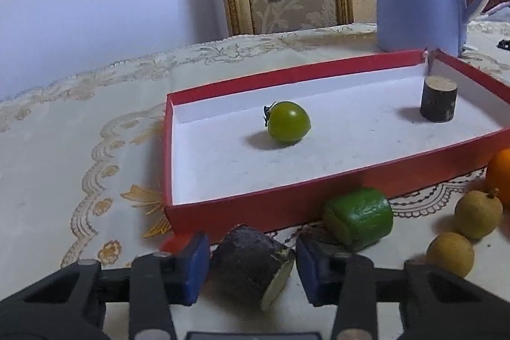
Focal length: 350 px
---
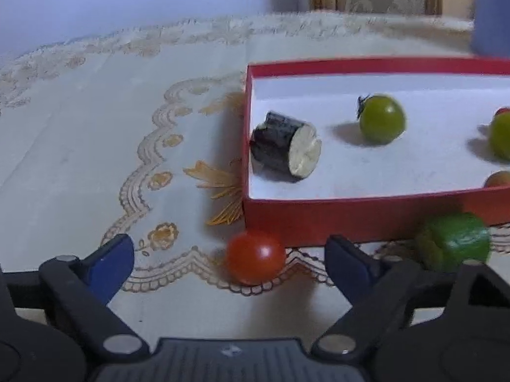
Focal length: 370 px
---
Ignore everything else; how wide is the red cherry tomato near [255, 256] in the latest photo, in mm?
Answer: 28
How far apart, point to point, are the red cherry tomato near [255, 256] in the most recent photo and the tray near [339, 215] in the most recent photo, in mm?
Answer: 45
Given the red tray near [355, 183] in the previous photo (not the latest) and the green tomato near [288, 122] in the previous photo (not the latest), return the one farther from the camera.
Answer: green tomato
